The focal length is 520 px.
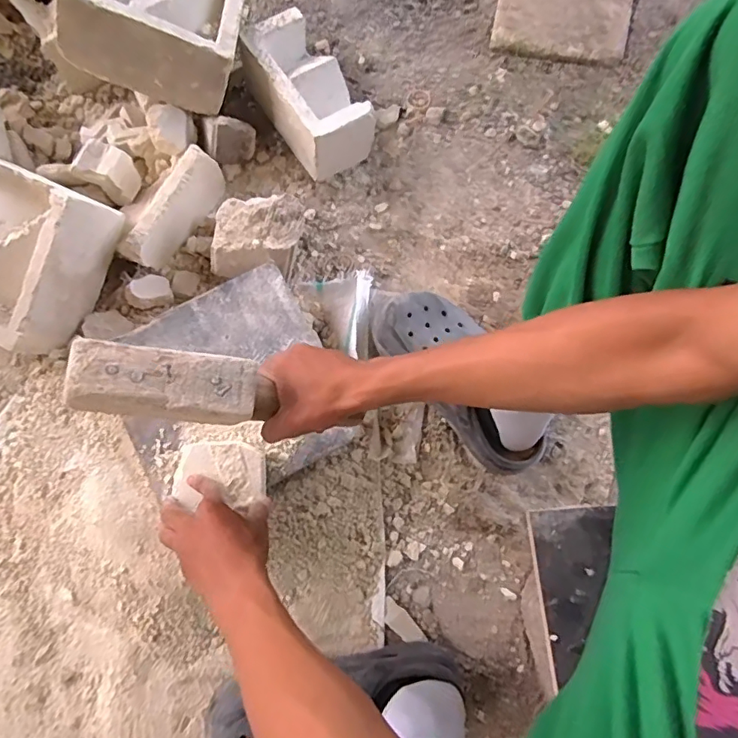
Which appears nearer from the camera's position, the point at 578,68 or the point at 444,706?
the point at 444,706

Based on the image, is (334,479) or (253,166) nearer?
(334,479)

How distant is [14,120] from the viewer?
0.751 meters

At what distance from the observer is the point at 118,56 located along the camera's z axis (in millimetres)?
639

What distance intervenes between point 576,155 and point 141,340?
0.666 meters

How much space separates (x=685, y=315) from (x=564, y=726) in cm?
27.2

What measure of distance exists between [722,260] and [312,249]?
521 mm

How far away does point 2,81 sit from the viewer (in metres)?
0.785

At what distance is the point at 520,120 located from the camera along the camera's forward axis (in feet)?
2.568

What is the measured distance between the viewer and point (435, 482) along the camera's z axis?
66.6 cm

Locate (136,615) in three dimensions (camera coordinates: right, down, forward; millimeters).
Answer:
(-245, 259, 548)

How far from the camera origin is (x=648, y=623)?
0.345m

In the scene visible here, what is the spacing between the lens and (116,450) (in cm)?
60.5

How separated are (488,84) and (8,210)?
681 millimetres

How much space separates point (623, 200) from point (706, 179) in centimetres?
5.7

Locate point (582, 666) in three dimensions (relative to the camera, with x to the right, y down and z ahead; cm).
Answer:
(15.0, 21.0, 36.8)

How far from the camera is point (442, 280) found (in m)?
0.731

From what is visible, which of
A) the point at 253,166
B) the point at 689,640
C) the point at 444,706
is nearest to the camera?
the point at 689,640

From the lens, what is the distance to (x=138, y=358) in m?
0.391

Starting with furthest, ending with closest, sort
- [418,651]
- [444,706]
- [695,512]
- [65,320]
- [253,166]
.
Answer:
[253,166] → [65,320] → [418,651] → [444,706] → [695,512]

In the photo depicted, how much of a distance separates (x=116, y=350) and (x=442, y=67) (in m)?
0.680

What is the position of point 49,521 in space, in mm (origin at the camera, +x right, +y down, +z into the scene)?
(-356, 170, 580)

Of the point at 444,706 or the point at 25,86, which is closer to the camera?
the point at 444,706
